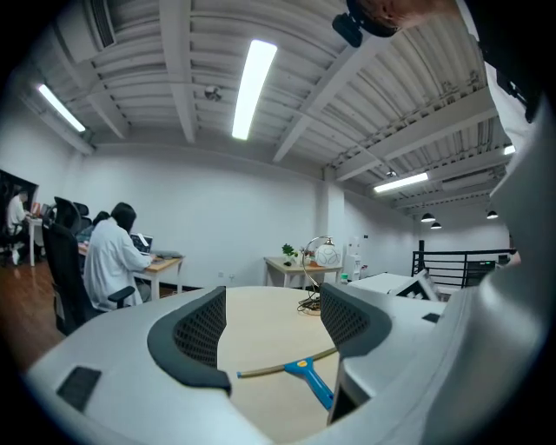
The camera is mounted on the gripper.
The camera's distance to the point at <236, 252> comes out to 7.6 feet.
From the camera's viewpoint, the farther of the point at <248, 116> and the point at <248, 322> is the point at <248, 116>.
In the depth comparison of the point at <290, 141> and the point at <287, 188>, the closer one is the point at <290, 141>.
